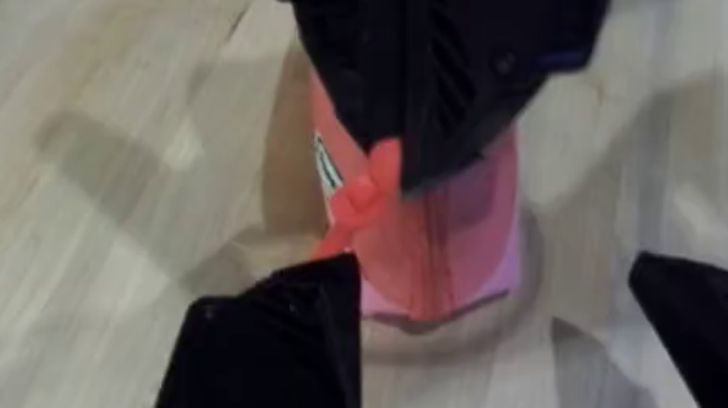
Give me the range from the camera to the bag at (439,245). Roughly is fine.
I'd say 230 mm.
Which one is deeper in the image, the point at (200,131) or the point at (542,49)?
The point at (200,131) is the farther one.
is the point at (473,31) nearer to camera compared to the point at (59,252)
yes
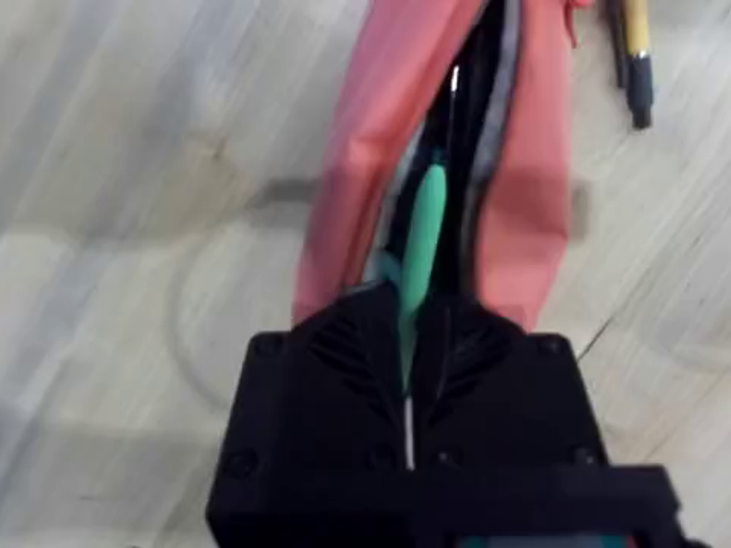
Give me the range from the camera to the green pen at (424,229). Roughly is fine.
I'd say 191 mm.
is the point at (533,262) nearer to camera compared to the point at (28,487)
yes
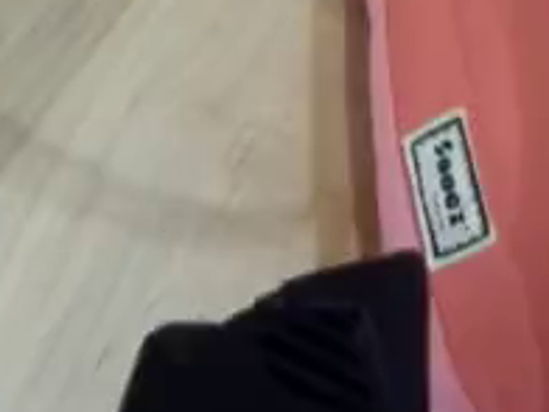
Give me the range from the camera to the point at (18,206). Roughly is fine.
I'd say 265 mm.
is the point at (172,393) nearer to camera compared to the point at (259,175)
yes
